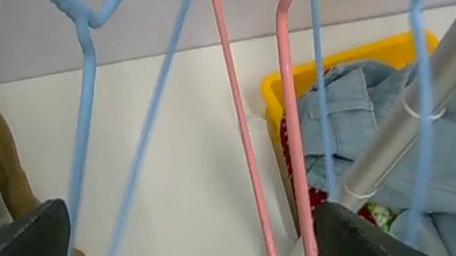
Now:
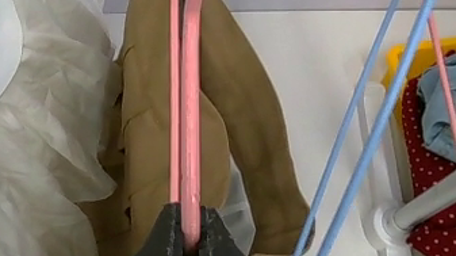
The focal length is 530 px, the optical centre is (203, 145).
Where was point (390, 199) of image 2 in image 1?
[284, 239]
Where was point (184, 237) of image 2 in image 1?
on the gripper
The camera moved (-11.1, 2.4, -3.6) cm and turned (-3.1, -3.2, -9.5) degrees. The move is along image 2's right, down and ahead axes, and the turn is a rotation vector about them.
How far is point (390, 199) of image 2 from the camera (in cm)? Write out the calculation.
Same point in image 1: (284, 239)
Lens distortion: small
Without the rotation = (284, 239) rotated by (3.1, 3.2, 9.5) degrees = (299, 225)
Disparity in x = 299 - 390 = -91 px
Pixels from centre = 299 - 203 = 96 px
Depth = (focal length × move right - pixels from centre × move ahead) / disparity = (530 × (-11.1) - 96 × (-3.6)) / (-91) = (-5883 - (-345.6)) / (-91) = -5537.4 / (-91) = 60.9 cm
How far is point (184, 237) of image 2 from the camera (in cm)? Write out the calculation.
Same point in image 1: it moves with the camera, so can't triangulate
Depth ≈ 11.4 cm
